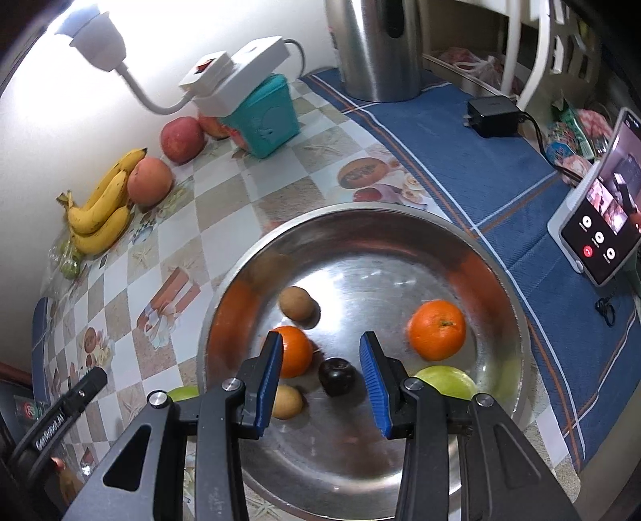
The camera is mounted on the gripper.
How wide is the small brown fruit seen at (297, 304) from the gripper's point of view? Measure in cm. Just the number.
2.8

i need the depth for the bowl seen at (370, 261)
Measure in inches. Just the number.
7.6

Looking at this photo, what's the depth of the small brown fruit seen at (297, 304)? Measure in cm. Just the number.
17.3

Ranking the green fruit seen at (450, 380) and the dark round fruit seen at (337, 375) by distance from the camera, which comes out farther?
dark round fruit

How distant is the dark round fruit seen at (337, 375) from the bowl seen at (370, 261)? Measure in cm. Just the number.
9.2

